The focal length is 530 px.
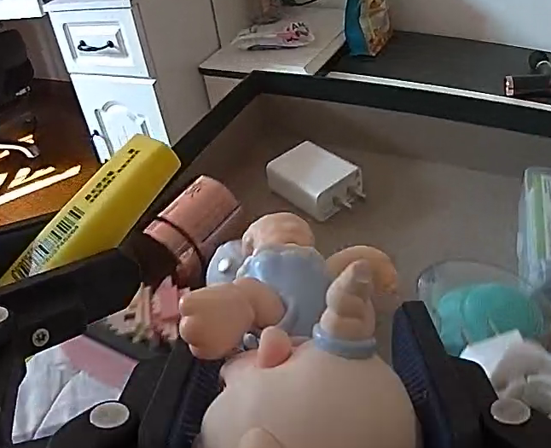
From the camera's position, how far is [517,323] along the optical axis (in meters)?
0.21

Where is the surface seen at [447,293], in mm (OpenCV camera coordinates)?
(79, 33, 233)

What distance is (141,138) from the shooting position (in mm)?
159

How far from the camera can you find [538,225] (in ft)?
0.84

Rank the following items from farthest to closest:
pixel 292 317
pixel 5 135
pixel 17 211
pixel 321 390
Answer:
pixel 5 135, pixel 17 211, pixel 292 317, pixel 321 390

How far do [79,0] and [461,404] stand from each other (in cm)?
119.3

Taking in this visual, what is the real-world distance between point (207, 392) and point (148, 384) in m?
0.01

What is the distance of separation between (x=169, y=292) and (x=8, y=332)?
0.541 ft

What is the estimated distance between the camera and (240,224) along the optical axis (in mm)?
303

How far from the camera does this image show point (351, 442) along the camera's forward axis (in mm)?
72

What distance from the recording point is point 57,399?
0.25 metres

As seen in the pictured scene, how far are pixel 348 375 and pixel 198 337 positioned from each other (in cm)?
2.8

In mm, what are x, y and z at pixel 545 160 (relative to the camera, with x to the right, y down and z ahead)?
(176, -39, 311)

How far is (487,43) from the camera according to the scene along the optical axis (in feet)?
3.92

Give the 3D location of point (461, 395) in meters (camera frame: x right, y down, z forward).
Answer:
(0.029, 0.028, 0.077)

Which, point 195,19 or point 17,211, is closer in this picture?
point 195,19

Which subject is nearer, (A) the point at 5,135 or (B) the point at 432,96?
(B) the point at 432,96

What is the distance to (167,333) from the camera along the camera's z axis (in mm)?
229

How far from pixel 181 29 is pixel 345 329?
1.16 m

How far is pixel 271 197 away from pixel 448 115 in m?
0.13

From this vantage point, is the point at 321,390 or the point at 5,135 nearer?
the point at 321,390

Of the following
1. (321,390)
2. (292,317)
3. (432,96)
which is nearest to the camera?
(321,390)

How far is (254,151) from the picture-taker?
1.249ft
